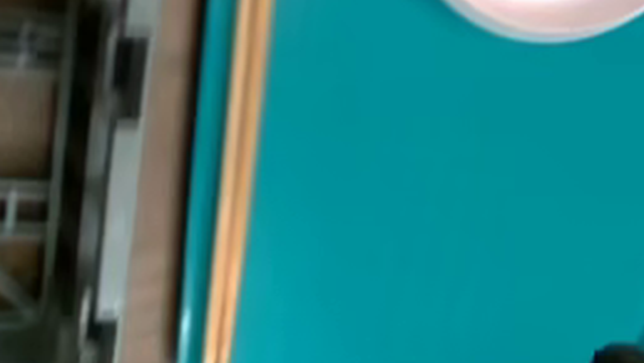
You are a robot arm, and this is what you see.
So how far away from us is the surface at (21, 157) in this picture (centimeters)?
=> 32
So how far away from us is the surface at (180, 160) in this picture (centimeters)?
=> 36
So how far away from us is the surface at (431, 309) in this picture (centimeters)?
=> 45
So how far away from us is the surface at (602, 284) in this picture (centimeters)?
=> 49
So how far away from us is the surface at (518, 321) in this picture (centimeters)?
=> 48
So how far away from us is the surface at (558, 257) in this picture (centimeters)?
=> 47
